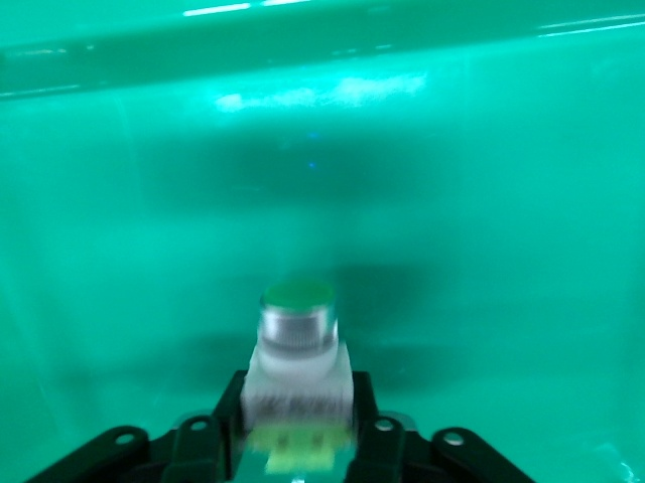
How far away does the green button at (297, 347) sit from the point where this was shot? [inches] Maybe 5.3in.
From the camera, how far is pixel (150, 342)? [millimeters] 171mm from the camera.
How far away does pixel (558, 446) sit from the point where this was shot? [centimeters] Its depth is about 19.3cm.
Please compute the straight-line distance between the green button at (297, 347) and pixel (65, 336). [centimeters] I'd say 11.0cm.
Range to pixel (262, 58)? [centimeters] Roughly 13.2cm.
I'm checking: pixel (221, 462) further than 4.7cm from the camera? Yes.
